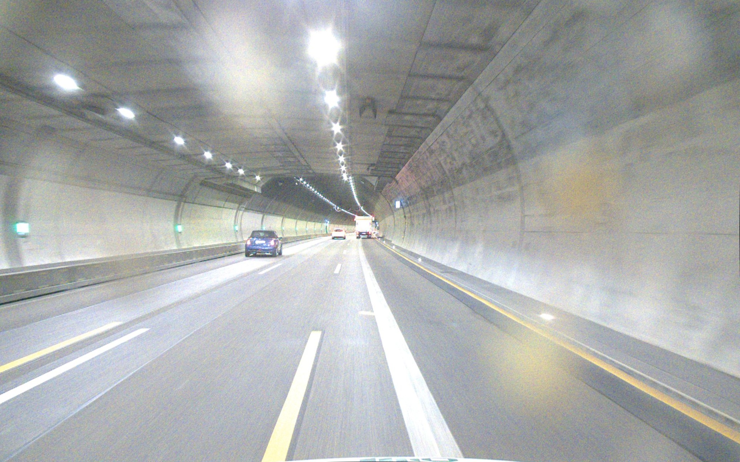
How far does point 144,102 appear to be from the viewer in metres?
18.9

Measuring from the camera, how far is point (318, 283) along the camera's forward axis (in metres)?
17.9

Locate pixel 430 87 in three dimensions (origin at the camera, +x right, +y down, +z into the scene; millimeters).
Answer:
(1395, -3448, 16048)

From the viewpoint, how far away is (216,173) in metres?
39.5

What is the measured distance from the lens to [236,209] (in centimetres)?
5996

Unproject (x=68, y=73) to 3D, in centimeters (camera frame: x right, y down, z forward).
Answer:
(-748, -355, 1511)

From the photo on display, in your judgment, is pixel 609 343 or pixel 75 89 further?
pixel 75 89

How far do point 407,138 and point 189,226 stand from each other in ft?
79.3

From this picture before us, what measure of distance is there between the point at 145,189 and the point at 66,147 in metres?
10.4

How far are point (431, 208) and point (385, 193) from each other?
27.4m

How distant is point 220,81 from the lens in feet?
54.7

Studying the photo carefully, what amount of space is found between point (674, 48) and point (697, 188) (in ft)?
5.43

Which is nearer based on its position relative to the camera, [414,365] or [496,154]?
[414,365]

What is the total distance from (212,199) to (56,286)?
35510mm

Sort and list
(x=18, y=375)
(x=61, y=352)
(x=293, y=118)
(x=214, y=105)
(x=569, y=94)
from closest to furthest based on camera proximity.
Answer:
(x=18, y=375) → (x=61, y=352) → (x=569, y=94) → (x=214, y=105) → (x=293, y=118)

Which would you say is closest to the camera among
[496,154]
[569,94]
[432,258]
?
[569,94]

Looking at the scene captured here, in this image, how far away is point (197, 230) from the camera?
4637 cm

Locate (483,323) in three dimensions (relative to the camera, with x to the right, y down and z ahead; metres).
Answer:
(1.82, 1.55, 10.54)

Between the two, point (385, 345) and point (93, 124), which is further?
point (93, 124)

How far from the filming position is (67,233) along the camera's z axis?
25337mm

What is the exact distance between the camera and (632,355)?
7.47 meters

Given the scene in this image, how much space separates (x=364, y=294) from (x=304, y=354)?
7.30 m

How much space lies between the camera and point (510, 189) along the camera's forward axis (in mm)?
16446
